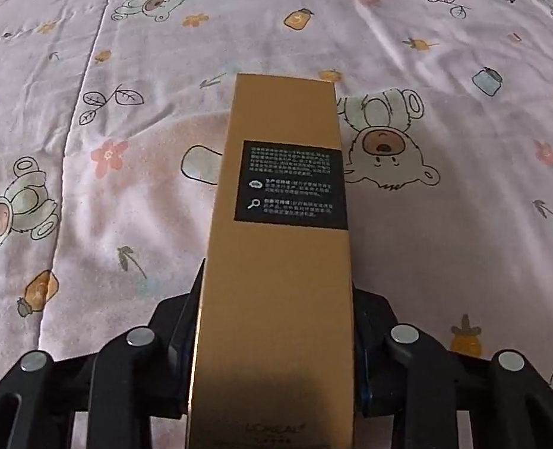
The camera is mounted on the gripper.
**Compare the depth of the spot at 386,332 and the spot at 59,126. Which is farther?**
the spot at 59,126

**What's farther from the viewpoint: the spot at 167,129 or the spot at 189,409?**
the spot at 167,129

**How far is the spot at 312,125 from the spot at 167,129?**
7.8 cm

**When you look at this picture and think about how far things are from the camera, which would you say is nearer, the spot at 312,125 or the spot at 534,151?**
the spot at 312,125

**How far off is the spot at 455,96 from whoever took this picture?**
16.4 cm

